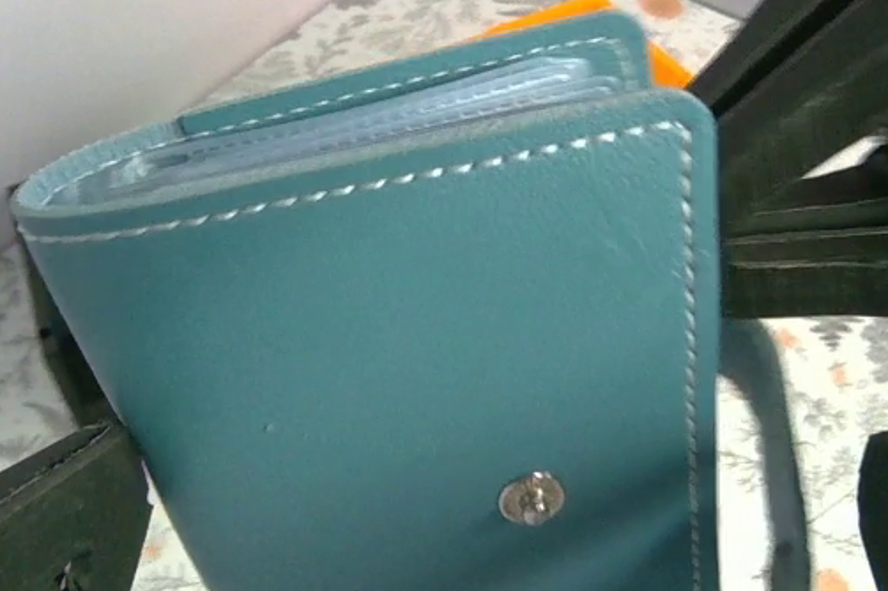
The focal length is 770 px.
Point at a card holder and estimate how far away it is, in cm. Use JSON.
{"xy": [390, 312], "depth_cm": 8.4}
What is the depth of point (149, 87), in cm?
61.8
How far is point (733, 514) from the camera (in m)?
0.479
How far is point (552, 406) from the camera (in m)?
0.092
